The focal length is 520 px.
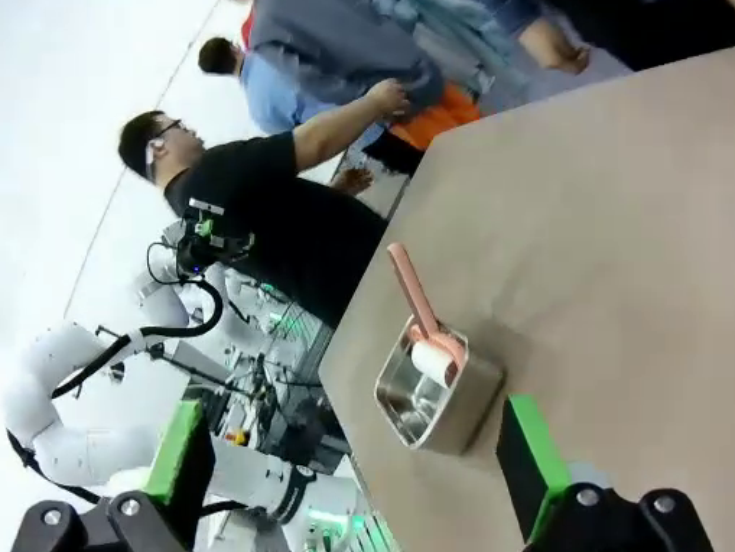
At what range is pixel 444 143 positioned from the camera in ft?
3.448

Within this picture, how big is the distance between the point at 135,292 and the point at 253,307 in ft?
6.103

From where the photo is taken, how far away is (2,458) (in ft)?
10.937

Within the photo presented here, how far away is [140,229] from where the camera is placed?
4265 millimetres

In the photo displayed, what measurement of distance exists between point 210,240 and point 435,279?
489 millimetres

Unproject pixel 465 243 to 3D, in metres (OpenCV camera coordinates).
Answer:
(0.140, -0.046, 0.739)

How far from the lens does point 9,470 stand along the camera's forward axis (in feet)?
10.801

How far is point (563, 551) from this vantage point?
8.5 centimetres

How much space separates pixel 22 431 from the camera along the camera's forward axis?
30.83 inches

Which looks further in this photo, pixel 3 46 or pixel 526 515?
pixel 3 46

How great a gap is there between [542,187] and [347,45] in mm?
1212

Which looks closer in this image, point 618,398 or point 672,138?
point 618,398

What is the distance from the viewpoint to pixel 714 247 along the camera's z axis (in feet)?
1.078

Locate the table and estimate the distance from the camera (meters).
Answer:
(653,204), 0.409 meters

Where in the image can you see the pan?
(435, 398)

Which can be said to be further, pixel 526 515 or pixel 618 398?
pixel 618 398

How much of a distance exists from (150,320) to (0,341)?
4185 millimetres

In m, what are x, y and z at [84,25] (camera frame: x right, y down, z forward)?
(-2.417, -2.132, 3.663)

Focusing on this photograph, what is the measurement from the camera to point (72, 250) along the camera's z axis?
410.7 centimetres
